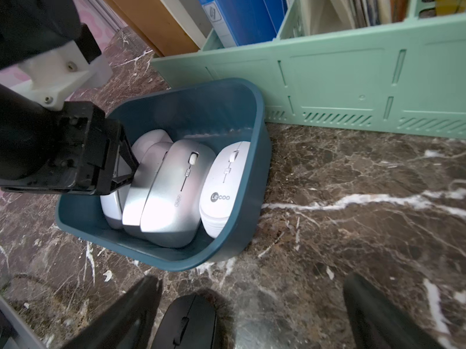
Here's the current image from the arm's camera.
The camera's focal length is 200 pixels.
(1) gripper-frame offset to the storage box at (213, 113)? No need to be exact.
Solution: Shift 2 inches left, 2 inches up and 7 inches forward.
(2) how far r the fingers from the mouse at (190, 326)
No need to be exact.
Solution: It measures 4 inches.
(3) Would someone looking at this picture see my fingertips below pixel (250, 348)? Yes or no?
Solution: No.
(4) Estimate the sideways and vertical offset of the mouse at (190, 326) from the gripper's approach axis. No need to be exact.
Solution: To center the mouse at (190, 326) on the tool axis, the gripper moves 2 inches left and 3 inches down.
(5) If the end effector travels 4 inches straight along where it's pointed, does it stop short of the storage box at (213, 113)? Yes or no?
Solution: Yes
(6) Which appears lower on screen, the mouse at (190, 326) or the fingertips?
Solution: In the 2D image, the mouse at (190, 326) appears lower than the fingertips.
